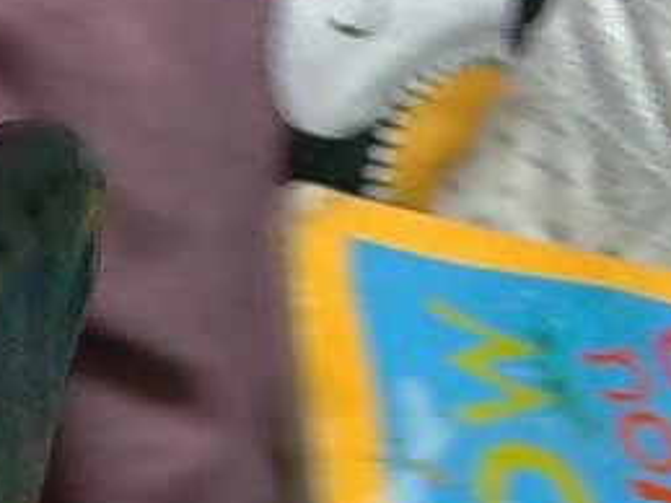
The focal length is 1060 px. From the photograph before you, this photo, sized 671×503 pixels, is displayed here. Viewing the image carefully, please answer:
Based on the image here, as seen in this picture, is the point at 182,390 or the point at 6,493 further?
the point at 182,390

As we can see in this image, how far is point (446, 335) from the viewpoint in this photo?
10.14 inches

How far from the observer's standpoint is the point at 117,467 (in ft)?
0.435

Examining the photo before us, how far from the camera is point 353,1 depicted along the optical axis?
0.839 feet

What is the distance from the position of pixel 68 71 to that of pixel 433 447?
0.135m

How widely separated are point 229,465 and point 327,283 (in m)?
0.105

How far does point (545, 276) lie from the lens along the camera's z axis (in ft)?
0.951

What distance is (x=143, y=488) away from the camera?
0.135 metres

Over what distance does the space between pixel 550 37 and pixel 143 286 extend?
0.291 metres

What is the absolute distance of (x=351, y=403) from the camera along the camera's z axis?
0.231 m

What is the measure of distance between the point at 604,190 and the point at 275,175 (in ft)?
0.454

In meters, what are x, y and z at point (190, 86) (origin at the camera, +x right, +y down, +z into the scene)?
(-0.023, -0.026, 0.162)

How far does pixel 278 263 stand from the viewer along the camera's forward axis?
238 millimetres

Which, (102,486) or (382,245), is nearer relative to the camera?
(102,486)

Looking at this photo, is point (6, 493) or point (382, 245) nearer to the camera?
point (6, 493)

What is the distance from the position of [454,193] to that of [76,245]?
0.742 ft

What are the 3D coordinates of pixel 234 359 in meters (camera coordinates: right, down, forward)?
(-0.014, 0.014, 0.147)

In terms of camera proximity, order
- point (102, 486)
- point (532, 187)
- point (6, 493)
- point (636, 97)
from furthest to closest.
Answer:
point (636, 97) → point (532, 187) → point (102, 486) → point (6, 493)

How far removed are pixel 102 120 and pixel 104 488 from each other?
1.79 inches

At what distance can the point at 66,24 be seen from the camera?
0.134 m

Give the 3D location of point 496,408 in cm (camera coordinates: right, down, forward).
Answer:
(3.7, 3.6, 25.1)

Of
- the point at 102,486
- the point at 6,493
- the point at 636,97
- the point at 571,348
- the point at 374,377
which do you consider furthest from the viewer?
the point at 636,97

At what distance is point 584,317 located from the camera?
28.7 cm
